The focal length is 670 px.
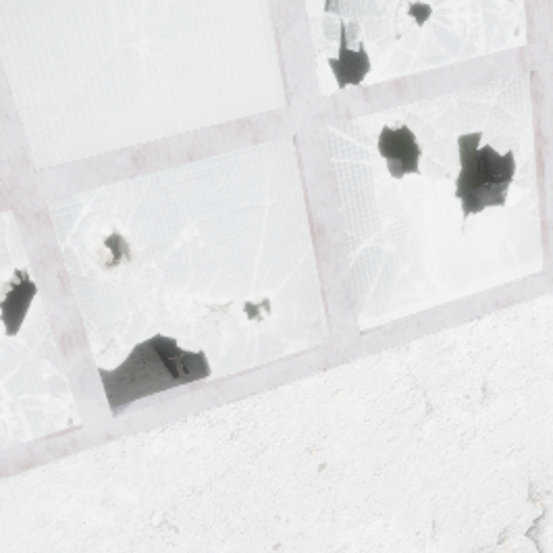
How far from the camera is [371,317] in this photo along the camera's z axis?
11.1 meters

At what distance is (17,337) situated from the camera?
45.3ft

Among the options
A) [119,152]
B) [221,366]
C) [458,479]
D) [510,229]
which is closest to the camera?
[119,152]

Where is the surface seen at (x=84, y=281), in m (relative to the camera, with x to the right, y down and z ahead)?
(-5.26, 0.18, 17.47)

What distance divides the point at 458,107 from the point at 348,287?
10.3 m

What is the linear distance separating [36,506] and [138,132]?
951 cm

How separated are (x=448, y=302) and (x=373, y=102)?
115 centimetres

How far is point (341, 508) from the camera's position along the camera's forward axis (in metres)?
3.61

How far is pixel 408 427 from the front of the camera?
3654 mm

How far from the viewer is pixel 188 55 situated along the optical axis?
8834 mm

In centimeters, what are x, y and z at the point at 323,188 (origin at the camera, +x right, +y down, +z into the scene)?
(20, -41, 323)

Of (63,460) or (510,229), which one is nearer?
(63,460)

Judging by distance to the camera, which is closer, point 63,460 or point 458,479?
point 63,460

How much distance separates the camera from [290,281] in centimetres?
935

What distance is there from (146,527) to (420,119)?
452 inches

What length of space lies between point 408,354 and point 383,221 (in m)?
7.52

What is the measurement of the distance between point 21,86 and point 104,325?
9.41 m

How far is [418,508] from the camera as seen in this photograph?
149 inches

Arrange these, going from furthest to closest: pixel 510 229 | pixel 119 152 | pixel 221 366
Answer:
pixel 510 229 → pixel 221 366 → pixel 119 152

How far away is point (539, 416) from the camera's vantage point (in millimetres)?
3970

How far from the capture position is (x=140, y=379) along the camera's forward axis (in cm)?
1039

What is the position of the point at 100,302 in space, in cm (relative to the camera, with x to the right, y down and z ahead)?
(-418, 65, 1518)
